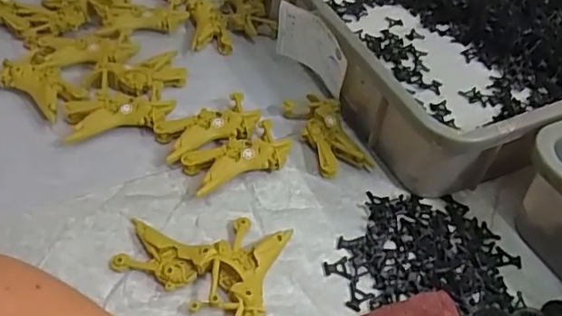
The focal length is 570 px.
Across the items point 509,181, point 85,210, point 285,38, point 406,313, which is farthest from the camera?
point 285,38

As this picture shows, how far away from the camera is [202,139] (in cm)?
54.2

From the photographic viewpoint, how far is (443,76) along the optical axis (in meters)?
0.654

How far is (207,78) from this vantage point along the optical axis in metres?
0.618

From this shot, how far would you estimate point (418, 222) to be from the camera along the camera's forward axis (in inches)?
19.98

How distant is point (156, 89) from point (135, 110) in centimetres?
4.5

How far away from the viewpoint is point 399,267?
0.474m

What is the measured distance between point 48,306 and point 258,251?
0.180 metres

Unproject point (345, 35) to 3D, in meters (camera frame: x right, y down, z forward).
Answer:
(0.059, -0.114, 0.521)

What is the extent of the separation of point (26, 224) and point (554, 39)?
0.627 meters

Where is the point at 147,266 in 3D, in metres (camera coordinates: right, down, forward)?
(-0.104, 0.084, 0.448)

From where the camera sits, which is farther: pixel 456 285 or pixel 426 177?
pixel 426 177

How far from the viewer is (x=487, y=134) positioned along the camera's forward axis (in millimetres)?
456

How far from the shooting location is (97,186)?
50.2cm

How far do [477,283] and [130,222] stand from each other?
0.944 ft

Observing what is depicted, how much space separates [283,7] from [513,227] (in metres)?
0.308

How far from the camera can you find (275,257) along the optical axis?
0.469 meters

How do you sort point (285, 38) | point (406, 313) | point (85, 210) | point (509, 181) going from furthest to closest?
point (285, 38) → point (509, 181) → point (85, 210) → point (406, 313)

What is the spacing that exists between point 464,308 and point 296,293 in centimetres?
13.0

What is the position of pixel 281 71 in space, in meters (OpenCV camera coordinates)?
(0.001, -0.098, 0.638)

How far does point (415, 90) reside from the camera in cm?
64.1

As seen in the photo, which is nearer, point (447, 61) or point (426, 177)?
point (426, 177)

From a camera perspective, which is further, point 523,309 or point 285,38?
point 285,38
